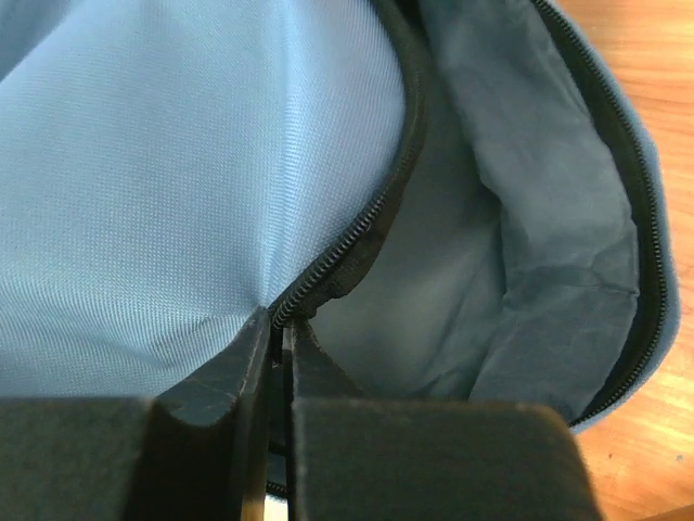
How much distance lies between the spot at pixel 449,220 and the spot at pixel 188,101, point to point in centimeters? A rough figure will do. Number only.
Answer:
13
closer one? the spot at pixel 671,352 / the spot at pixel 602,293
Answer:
spot at pixel 602,293
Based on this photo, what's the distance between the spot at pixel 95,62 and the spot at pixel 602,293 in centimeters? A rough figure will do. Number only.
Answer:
20
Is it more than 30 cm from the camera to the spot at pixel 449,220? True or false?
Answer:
False
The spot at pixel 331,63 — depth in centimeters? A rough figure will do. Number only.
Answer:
14
